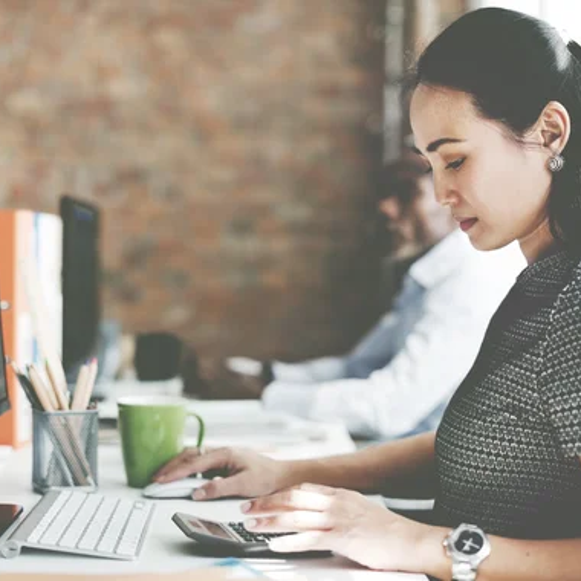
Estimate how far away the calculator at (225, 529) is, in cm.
93.5
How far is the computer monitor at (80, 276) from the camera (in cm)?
168.1
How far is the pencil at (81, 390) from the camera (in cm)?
117.0
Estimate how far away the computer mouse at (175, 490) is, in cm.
115.4
